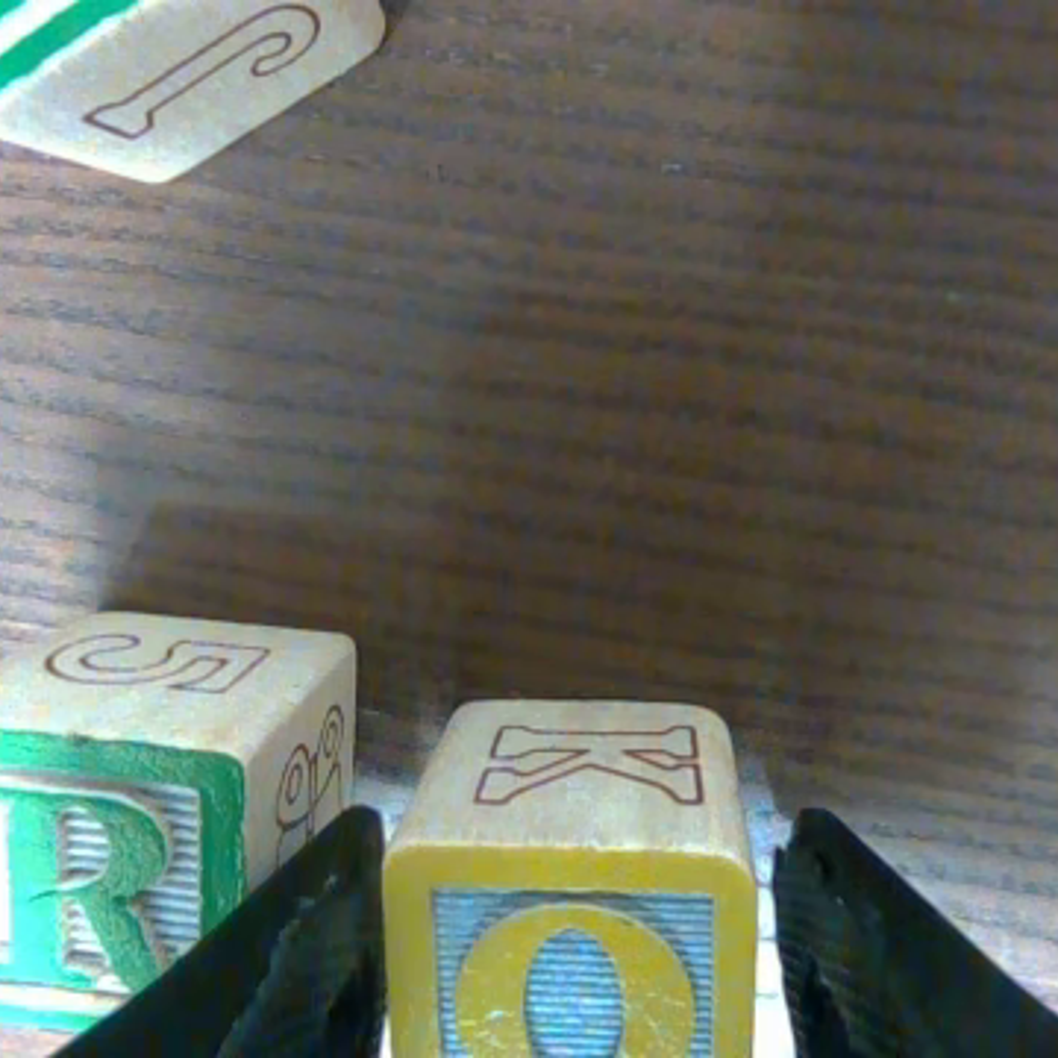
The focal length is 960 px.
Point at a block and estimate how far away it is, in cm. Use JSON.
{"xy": [571, 880], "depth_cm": 7.4}
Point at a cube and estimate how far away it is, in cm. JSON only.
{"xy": [119, 83], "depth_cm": 7.3}
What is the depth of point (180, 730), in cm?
7.8
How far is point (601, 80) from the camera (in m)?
0.091
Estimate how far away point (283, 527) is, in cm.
10.3
